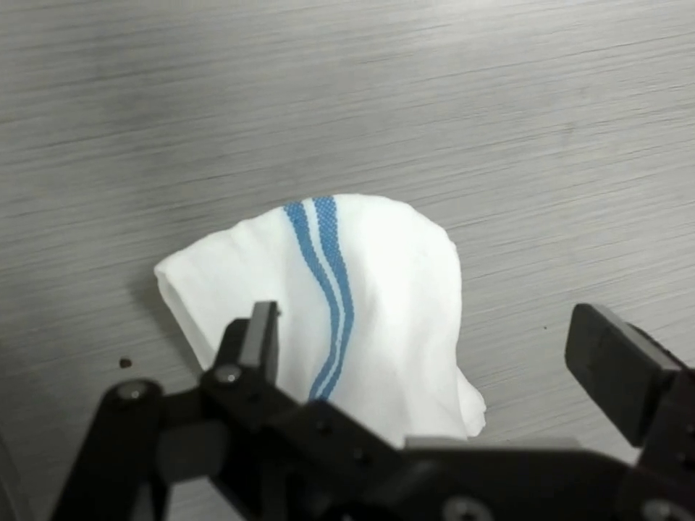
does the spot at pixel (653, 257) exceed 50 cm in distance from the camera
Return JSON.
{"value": false}
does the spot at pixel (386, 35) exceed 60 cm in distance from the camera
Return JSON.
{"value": false}
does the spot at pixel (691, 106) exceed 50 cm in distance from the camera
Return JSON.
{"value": false}
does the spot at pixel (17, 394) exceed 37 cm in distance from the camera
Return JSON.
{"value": false}
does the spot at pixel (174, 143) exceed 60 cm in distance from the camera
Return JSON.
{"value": false}
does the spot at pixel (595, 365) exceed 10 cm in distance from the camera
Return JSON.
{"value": true}
